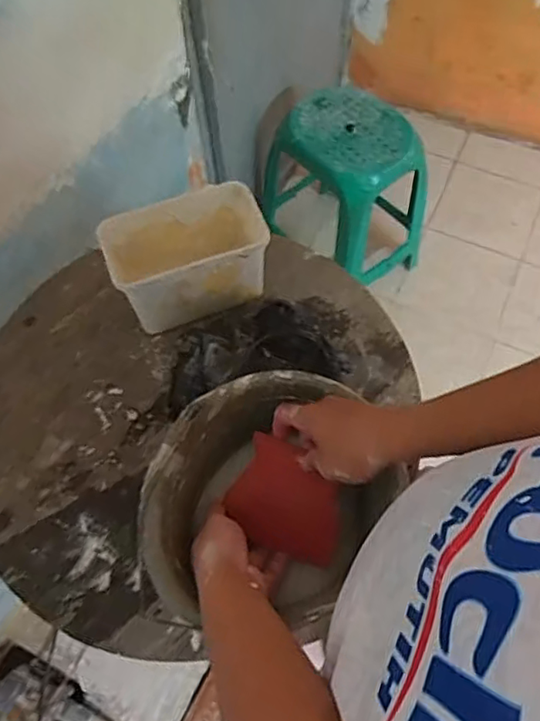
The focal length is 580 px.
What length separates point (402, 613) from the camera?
1.054 feet

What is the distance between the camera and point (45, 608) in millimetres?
652

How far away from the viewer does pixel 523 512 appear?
0.933 ft

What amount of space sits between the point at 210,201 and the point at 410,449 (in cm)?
44.2

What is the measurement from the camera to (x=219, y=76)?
4.136ft

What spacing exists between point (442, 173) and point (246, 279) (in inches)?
56.13

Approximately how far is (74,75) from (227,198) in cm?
35.4

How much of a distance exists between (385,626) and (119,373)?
54.1 centimetres

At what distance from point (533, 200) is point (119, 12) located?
1495mm

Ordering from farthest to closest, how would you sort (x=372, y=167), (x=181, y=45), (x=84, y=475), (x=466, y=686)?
(x=372, y=167)
(x=181, y=45)
(x=84, y=475)
(x=466, y=686)

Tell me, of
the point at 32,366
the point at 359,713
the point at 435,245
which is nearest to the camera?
the point at 359,713

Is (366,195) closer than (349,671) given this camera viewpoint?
No

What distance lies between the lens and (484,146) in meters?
2.01

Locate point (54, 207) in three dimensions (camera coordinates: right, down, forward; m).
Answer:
(-0.354, -0.252, 0.949)

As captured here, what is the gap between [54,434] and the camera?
2.434 ft

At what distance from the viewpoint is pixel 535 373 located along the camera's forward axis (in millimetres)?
441

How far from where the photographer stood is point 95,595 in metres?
0.65

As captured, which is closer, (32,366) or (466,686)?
(466,686)

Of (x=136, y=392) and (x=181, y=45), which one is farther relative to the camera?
(x=181, y=45)

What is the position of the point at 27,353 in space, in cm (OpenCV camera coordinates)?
(-33.5, -0.9, 79.7)

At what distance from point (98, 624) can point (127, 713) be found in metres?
0.75

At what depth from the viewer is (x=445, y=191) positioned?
1.90 m

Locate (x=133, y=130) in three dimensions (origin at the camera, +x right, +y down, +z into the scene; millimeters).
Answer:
(-254, -425, 1070)
